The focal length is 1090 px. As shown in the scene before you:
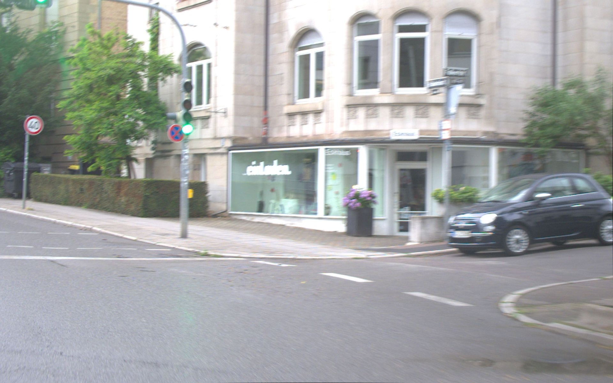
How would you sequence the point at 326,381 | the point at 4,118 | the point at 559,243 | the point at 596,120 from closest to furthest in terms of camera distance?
the point at 326,381 → the point at 559,243 → the point at 596,120 → the point at 4,118

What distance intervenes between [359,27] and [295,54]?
384 cm

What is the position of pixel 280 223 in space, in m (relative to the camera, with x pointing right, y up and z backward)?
(-0.68, -1.00, -30.45)

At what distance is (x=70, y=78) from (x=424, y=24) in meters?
20.2

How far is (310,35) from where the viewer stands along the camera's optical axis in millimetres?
31634

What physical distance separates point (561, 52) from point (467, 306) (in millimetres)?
17355

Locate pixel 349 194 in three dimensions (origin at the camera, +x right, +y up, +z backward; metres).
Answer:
(1.18, -0.17, -28.69)

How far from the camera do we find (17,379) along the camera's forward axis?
8.37 meters

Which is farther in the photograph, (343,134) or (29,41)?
(29,41)

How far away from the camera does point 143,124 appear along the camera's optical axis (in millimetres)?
35779

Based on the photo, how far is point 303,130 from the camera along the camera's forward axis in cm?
3187

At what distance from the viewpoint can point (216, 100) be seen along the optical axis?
113ft

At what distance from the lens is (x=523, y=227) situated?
1996cm

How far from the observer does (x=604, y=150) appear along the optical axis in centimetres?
2875

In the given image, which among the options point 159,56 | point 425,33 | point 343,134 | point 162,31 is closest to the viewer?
point 343,134

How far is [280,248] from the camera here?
23685 mm

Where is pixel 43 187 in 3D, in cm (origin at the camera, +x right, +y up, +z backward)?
(-946, 2, -3971)

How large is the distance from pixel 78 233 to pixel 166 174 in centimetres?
999

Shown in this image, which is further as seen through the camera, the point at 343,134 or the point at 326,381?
the point at 343,134

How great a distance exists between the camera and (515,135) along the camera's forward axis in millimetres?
28910

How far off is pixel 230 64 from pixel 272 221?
5.48 meters

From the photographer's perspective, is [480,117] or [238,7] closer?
[480,117]

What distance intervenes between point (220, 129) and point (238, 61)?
224 cm
